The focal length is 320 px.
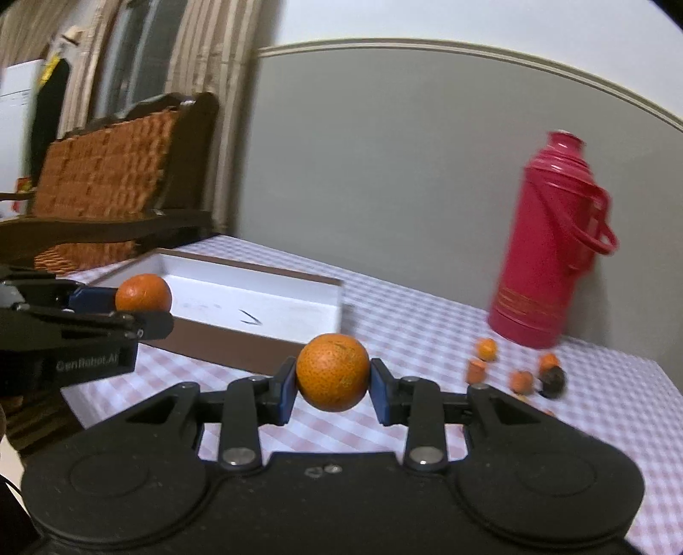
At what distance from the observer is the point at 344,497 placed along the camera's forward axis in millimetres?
47

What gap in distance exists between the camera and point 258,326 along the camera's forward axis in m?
0.403

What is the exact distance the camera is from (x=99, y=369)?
0.358 ft

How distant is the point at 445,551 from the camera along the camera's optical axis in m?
0.033

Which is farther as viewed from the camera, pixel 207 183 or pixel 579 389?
pixel 207 183

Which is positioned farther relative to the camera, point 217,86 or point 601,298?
point 217,86

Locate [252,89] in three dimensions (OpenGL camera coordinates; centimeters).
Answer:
(-23.7, 56.4, -75.0)

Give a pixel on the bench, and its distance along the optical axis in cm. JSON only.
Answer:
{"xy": [106, 170], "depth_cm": 80.4}

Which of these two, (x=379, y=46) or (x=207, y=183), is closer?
(x=379, y=46)

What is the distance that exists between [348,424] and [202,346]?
0.548 feet

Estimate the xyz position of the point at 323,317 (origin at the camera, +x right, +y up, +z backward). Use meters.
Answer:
(-0.018, -0.041, -0.456)

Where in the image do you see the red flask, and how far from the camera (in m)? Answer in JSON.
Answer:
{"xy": [550, 239], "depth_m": 0.409}

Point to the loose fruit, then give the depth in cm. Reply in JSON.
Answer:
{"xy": [486, 349], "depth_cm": 39.8}

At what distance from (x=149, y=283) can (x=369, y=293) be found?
1.429 ft

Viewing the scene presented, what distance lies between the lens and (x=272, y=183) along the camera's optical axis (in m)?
0.790

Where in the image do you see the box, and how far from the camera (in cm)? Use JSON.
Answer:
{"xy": [264, 354], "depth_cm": 30.3}

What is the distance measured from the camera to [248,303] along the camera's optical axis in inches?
18.16

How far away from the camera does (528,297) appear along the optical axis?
452 mm

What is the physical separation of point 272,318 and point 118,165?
80.3 cm

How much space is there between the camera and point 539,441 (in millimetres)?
55

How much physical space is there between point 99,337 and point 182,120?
0.775 metres
